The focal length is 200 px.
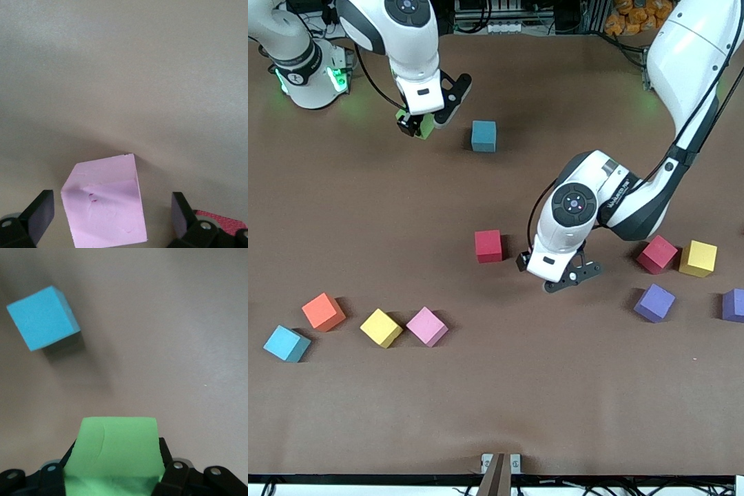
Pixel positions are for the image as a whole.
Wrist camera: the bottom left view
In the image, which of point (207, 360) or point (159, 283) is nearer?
point (159, 283)

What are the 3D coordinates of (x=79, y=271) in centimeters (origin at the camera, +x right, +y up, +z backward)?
(-6.3, 14.4, -28.9)

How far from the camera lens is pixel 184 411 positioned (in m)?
0.33

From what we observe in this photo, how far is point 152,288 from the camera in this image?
28.7 centimetres

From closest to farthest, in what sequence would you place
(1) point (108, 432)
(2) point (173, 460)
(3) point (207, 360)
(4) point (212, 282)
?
(2) point (173, 460) < (1) point (108, 432) < (4) point (212, 282) < (3) point (207, 360)

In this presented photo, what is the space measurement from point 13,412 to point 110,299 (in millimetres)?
259

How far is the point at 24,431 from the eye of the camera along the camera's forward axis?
0.37 meters

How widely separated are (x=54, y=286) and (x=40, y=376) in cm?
14.3

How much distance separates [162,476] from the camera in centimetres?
10.4

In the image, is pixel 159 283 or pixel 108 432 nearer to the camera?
pixel 108 432

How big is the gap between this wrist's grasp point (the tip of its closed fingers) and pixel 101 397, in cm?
18.0

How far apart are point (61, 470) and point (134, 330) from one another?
232 millimetres

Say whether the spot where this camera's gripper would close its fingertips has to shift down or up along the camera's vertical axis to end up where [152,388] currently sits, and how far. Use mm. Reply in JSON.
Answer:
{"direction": "up", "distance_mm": 33}

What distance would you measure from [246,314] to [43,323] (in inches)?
11.15

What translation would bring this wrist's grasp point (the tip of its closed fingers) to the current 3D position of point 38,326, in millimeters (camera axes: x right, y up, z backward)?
(-101, 116, -85)

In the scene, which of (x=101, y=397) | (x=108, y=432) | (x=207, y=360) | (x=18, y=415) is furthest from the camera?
(x=18, y=415)

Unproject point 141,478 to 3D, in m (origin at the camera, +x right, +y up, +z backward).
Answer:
(0.009, -0.057, -0.105)

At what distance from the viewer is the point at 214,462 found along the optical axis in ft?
1.17

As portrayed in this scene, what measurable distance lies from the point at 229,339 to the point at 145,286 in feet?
0.49

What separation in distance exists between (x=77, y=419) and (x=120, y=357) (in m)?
0.14

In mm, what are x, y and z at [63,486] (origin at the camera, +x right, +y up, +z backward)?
(-27, -51, -90)

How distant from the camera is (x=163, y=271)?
279 mm

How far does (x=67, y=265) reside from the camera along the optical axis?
0.29 meters

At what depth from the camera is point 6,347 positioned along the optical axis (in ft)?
1.08

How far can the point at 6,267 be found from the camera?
296 millimetres

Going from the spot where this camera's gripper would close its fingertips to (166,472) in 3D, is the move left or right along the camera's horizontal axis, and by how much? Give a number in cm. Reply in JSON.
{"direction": "right", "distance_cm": 2.5}

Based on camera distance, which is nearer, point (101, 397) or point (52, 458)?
point (101, 397)
